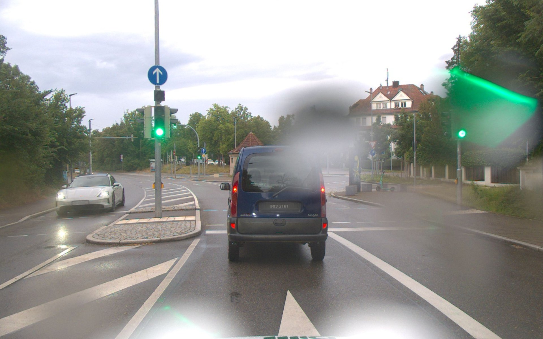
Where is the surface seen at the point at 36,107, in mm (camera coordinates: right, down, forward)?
(-12785, -3010, 24410)

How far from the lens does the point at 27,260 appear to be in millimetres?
8081

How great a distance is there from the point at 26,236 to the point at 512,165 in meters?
34.3

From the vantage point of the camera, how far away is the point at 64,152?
38291mm

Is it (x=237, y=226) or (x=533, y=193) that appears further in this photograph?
(x=533, y=193)

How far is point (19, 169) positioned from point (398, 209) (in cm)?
1815

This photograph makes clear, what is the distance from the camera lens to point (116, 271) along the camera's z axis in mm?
6964

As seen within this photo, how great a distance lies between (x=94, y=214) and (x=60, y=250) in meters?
7.69

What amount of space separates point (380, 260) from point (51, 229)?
9166 millimetres

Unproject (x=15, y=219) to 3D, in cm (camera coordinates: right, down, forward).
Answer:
(-886, 170, 1552)

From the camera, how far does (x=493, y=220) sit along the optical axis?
39.4 feet

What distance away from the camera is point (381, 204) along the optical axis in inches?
701

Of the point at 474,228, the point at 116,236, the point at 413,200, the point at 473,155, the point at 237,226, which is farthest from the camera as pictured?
the point at 473,155

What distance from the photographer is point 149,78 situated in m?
13.5

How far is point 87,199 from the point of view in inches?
639

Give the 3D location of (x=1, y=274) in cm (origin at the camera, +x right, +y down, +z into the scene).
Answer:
(-428, 160, 712)

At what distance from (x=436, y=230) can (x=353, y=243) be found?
9.87 feet

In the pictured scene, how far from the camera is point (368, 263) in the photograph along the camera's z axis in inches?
293

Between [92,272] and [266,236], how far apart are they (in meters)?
2.70

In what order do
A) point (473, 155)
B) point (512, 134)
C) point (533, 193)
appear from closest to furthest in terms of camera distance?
1. point (533, 193)
2. point (512, 134)
3. point (473, 155)

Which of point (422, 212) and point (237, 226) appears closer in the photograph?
point (237, 226)

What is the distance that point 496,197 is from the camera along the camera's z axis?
18591 millimetres

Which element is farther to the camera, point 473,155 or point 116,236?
point 473,155
